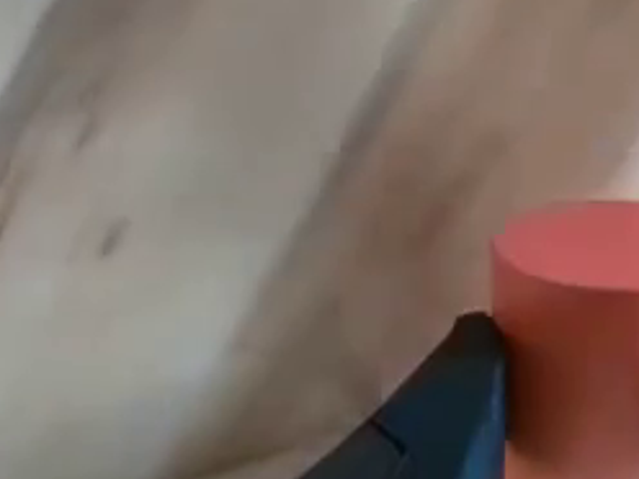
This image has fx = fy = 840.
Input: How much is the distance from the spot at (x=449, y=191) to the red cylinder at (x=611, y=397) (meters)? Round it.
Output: 0.06
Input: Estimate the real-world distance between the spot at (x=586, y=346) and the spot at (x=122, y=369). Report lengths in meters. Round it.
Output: 0.08
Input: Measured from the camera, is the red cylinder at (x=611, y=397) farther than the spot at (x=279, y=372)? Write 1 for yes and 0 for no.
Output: 0
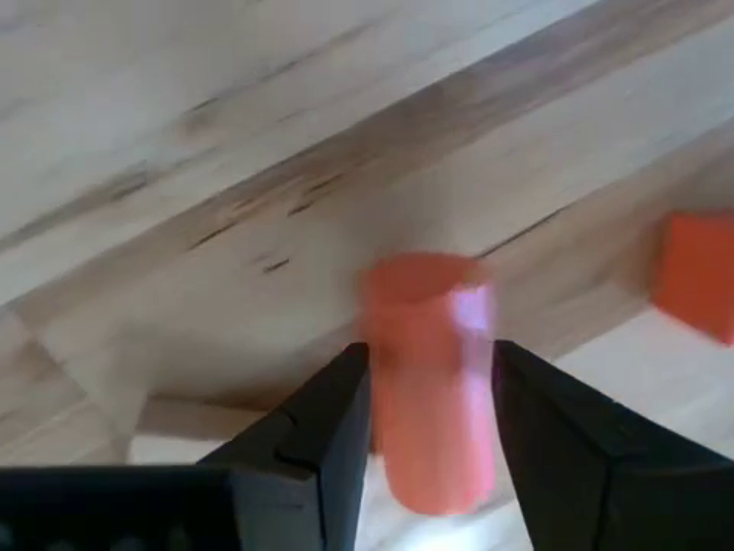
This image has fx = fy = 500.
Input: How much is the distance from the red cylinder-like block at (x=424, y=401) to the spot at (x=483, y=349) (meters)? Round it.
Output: 0.02
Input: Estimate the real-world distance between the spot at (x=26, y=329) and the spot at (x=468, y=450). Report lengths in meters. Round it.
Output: 0.11
